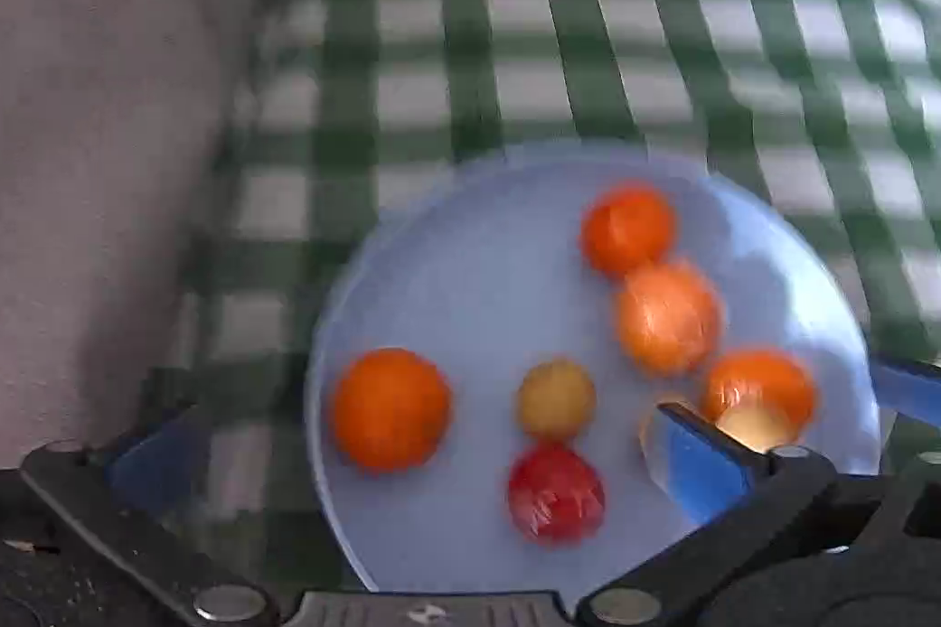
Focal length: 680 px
1. Setting something down next to the pale round fruit near (755, 423) but not between the large orange near (391, 409) and the pale round fruit near (755, 423), which side of the pale round fruit near (755, 423) should it go, left or right?
(1) left (2) right
(2) right
2. Suppose I rotate this shot 90° clockwise to make it portrait. Will the large orange near (391, 409) sit higher or lower in the frame than the small yellowish fruit near (555, 400)?
(1) higher (2) lower
(1) higher
3. If someone named the wrong side of the red fruit near (555, 493) for the pale round fruit near (755, 423) from the camera's view, which side would the error say: left or right?
(1) right (2) left
(2) left
